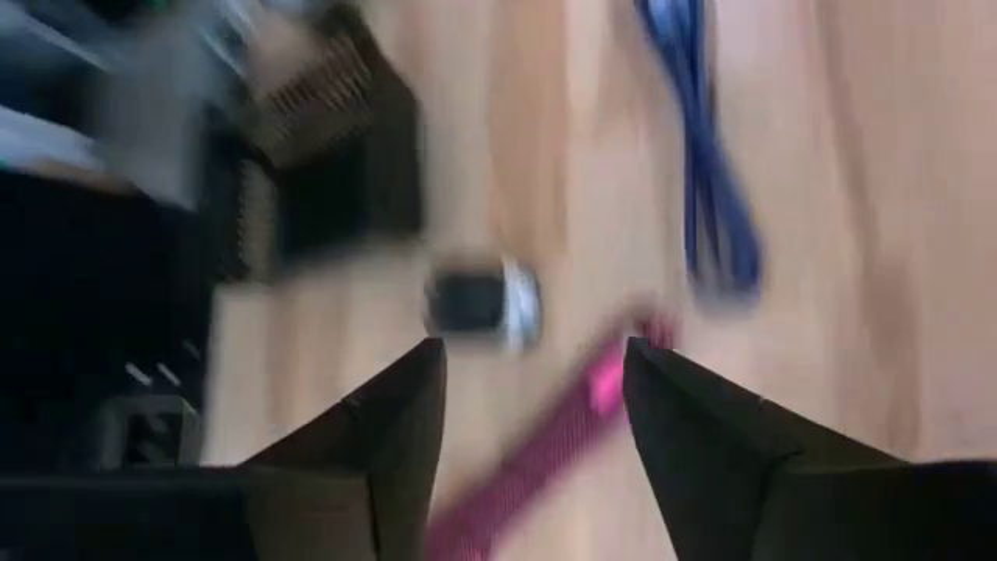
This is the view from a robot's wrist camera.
Input: For this image, determine the depth of the small dark cube at [477, 299]. Give it in mm.
Output: ~186 millimetres.
Input: Is my end effector aligned on the small dark cube at [477, 299] inside 50 millimetres?
Output: Yes.
